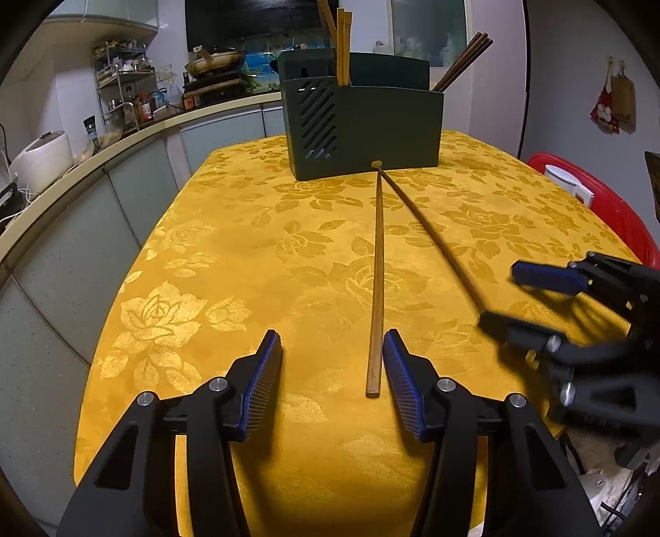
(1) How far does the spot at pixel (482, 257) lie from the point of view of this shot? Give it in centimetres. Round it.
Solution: ~17 centimetres
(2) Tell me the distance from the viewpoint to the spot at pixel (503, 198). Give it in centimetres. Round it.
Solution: ~25 centimetres
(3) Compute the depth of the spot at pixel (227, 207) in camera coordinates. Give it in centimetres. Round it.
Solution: ~26 centimetres
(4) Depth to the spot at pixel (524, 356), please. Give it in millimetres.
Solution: ~110 millimetres
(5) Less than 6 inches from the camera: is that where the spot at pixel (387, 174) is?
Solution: no
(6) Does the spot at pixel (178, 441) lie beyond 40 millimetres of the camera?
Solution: yes
